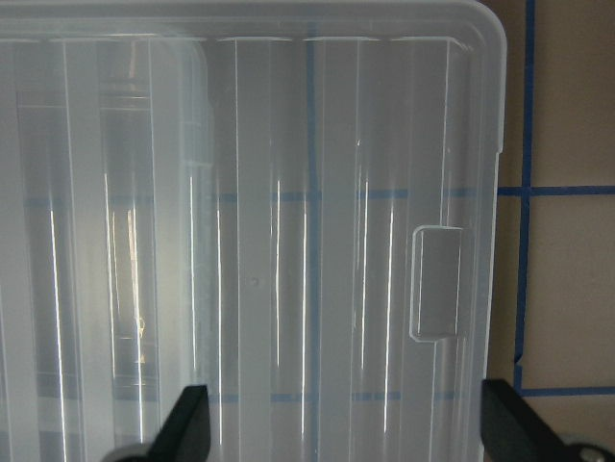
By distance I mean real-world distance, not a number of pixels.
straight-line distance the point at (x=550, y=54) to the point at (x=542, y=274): 0.245 m
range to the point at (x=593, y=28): 0.483 m
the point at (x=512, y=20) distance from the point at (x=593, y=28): 0.089 m
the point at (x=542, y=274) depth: 0.516 m
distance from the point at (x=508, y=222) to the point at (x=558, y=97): 0.147 m
